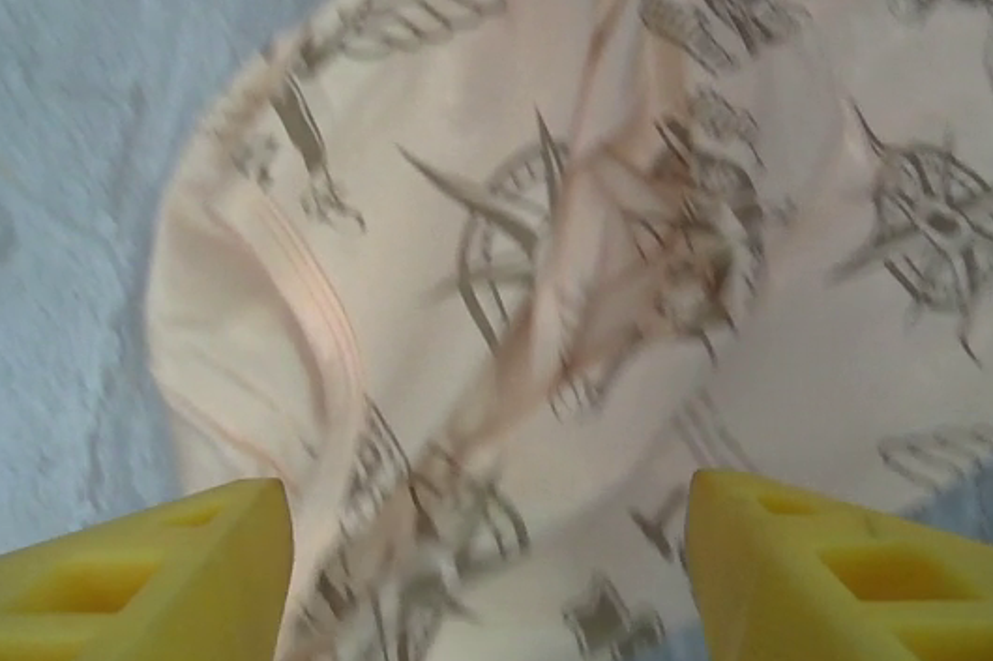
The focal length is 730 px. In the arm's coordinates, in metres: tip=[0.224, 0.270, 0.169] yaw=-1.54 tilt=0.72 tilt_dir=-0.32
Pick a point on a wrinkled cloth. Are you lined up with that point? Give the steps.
Wrinkled cloth: at (630, 216)
Where the gripper would land if lowered vertically: (366, 455)
Gap right in the picture: about 0.096 m
Gap up in the picture: about 0.078 m
Picture right, in the arm's axes = (cos(yaw), sin(yaw)) = (cos(-1.54), sin(-1.54)) = (0.031, -1.000)
Picture up, in the arm's axes = (-sin(yaw), cos(yaw)) = (1.000, 0.031)
Move = gap right * picture right + gap up * picture up = 0.096 * (0.031, -1.000) + 0.078 * (1.000, 0.031) = (0.081, -0.094) m
Target = tip + move = (0.224, 0.270) + (0.081, -0.094) = (0.305, 0.176) m
Length of the move = sqrt(0.081^2 + (-0.094)^2) = 0.124 m
Lined up (within 0.02 m)? 0.124 >= 0.02, so no
